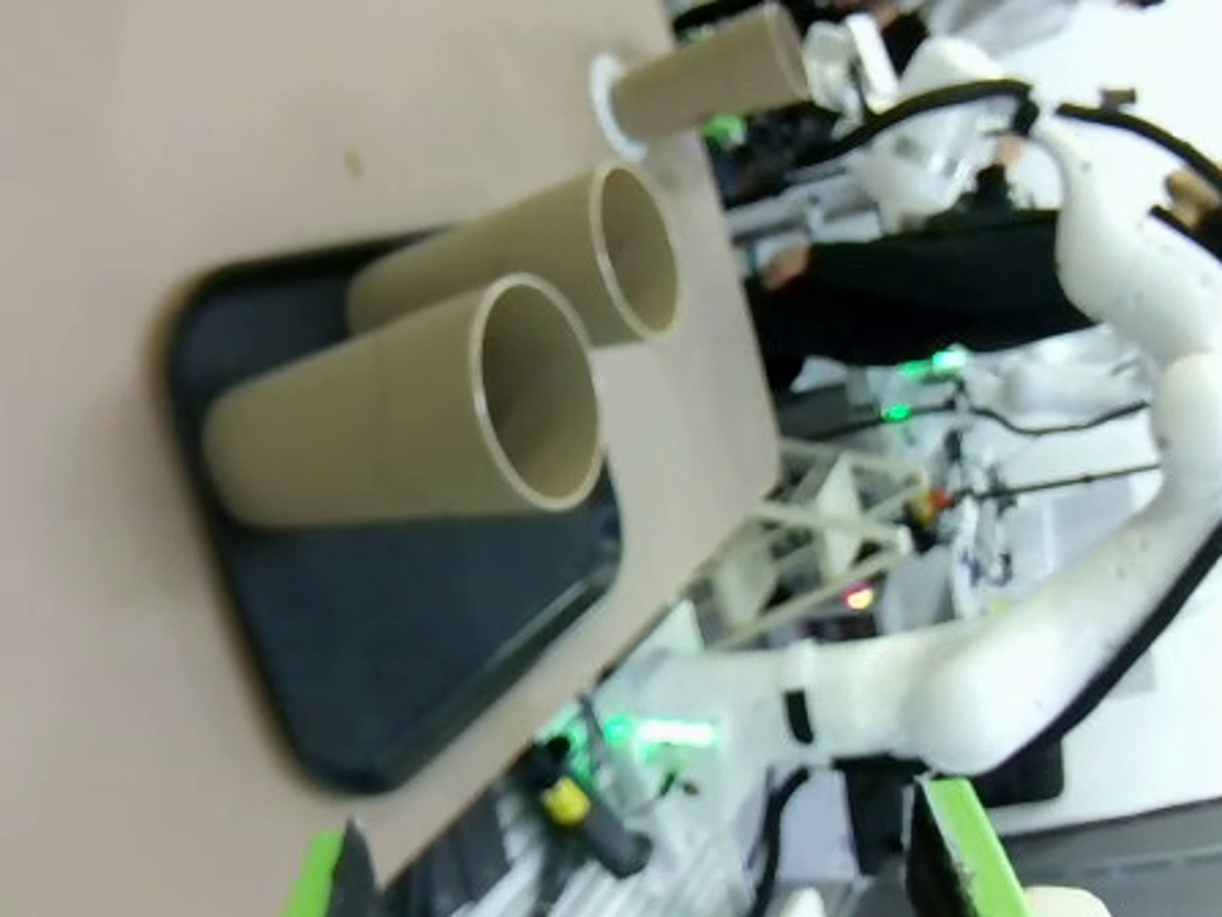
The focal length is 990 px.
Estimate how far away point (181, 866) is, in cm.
36.6
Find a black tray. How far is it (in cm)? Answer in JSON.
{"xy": [388, 631], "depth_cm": 49.9}
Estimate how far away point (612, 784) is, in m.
0.894
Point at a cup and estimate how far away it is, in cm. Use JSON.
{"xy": [462, 408], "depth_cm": 32.7}
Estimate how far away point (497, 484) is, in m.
0.340
